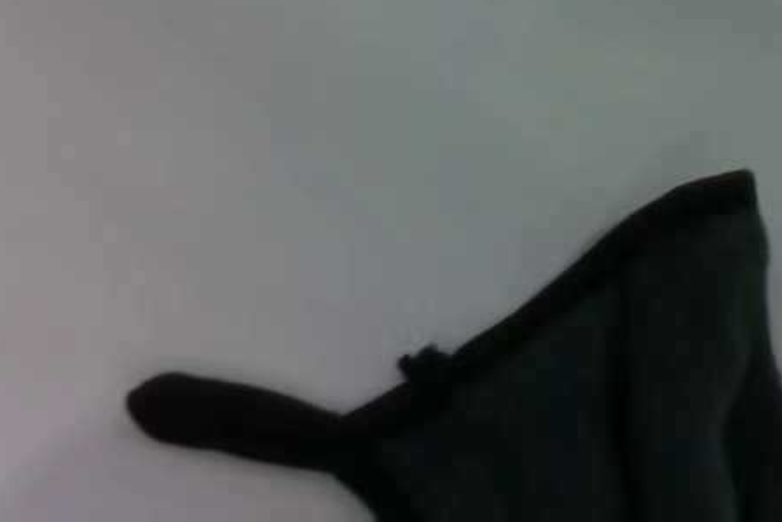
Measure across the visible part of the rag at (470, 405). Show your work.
Actual span ≈ 12.3 cm
Endpoints: (226, 453), (773, 347)
Apparent span = sqrt((773 - 226)^2 + (453 - 347)^2) = 557 px
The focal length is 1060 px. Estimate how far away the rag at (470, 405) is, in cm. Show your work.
Distance = focal length * actual span / apparent span = 1060 * 12.3 / 557 = 23.4 cm
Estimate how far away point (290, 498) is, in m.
0.227
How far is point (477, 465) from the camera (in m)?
0.230
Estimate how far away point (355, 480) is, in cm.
22.8
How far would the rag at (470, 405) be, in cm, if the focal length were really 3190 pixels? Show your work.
Distance = focal length * actual span / apparent span = 3190 * 12.3 / 557 = 70.4 cm
